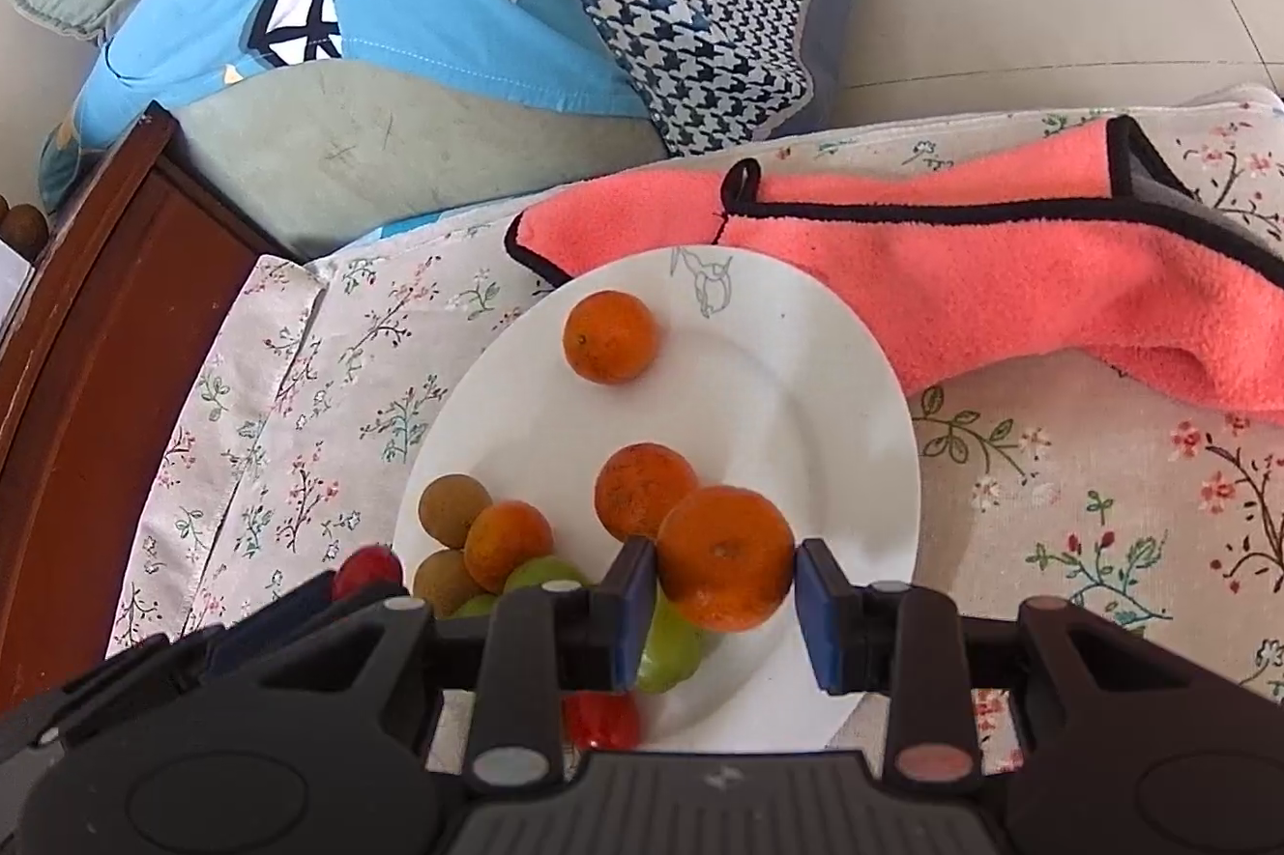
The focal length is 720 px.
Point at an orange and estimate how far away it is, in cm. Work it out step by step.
Position in the image: (727, 558)
Endpoints: (724, 486), (724, 634)
Size in pixels = 634 - 486 = 148 px
Real size ≈ 3.0 cm
Distance from the camera = focal length × real size / size in pixels = 720 × 3.0 / 148 = 14.6 cm
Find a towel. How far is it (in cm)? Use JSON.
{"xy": [1070, 288], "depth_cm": 17.2}
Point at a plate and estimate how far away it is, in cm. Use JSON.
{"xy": [858, 413], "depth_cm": 20.2}
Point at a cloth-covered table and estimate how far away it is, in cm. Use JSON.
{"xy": [1167, 510], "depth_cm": 17.0}
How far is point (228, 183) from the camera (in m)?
0.419
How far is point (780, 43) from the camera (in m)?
0.537
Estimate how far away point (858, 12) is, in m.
0.867
